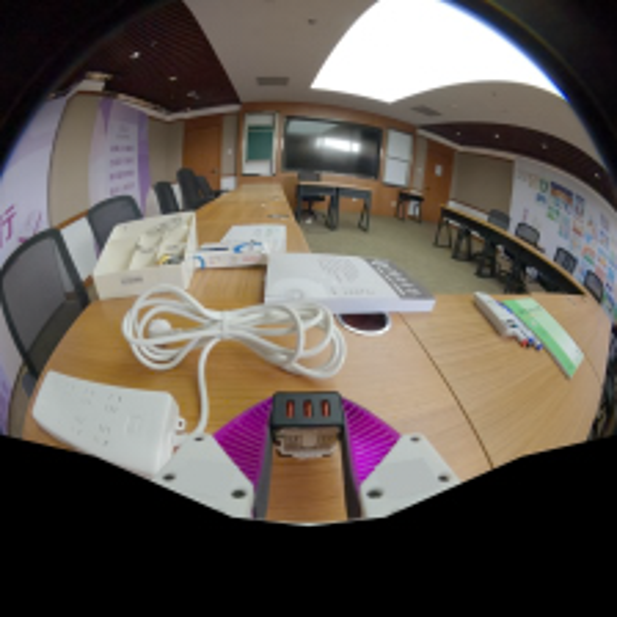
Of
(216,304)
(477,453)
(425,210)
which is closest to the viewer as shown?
(477,453)

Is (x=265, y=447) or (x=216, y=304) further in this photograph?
(x=216, y=304)

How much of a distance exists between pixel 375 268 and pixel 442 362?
0.809 feet

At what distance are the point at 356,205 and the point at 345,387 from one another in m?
5.701

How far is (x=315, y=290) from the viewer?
365mm

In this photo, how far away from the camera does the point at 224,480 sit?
0.065 m

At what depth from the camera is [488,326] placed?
357 mm

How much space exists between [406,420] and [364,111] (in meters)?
6.183

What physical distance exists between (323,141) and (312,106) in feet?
3.167

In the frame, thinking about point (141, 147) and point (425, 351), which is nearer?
point (425, 351)

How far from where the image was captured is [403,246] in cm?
343.5

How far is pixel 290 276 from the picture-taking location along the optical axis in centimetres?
40.3

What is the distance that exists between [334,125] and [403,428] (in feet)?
19.164

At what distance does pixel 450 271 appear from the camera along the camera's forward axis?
2.762 meters

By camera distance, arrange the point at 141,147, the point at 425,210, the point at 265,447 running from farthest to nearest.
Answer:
the point at 425,210
the point at 141,147
the point at 265,447

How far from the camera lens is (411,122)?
162.59 inches

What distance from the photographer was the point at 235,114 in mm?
3822

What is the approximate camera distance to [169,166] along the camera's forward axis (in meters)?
4.070

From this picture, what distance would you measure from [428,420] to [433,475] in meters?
0.171

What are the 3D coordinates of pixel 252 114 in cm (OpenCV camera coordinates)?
(-124.0, -421.0, 384.2)

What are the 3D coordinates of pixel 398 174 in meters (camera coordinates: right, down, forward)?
(2.240, -3.335, 5.101)

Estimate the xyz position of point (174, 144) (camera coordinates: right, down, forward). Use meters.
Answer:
(-3.048, -3.705, 3.839)

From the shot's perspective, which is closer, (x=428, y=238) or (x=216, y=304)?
(x=216, y=304)
